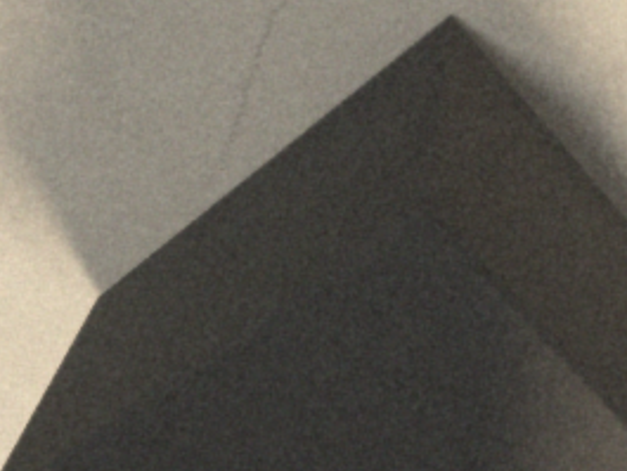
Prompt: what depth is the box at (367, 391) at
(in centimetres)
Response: 10.1 cm

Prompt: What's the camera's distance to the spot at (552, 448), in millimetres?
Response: 101 mm

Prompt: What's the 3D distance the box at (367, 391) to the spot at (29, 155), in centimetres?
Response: 7.8 cm

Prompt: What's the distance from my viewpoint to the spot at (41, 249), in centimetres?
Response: 16.2 cm

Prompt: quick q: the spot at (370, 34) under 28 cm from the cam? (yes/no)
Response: yes

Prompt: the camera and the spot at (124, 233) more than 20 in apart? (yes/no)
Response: no

